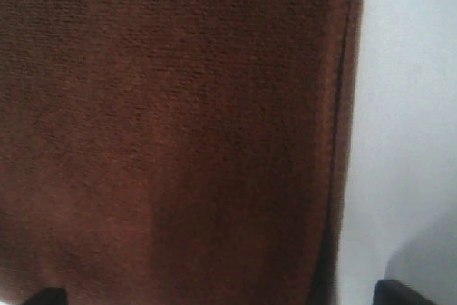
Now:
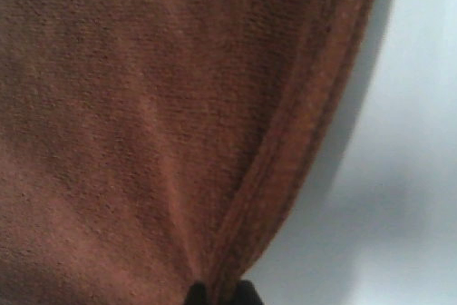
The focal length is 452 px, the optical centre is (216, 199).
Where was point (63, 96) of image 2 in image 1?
[50, 212]
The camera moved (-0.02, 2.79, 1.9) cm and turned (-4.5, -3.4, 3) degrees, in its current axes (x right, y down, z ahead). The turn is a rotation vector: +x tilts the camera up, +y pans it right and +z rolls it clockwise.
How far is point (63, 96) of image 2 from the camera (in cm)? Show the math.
Match in image 1: (50, 212)
Lens distortion: small
With the camera's turn undone = (50, 212) rotated by (4.5, 3.4, -3) degrees = (80, 184)
Disparity in y = 184 − 96 = 88 px
Pixels from centre = 184 − 199 = -15 px
Depth = (focal length × move down − pixels from centre × move ahead) / disparity = (452 × 2.79 − (-15) × 1.9) / 88 = (1261.08 − (-28.5)) / 88 = 1289.58 / 88 = 14.7 cm
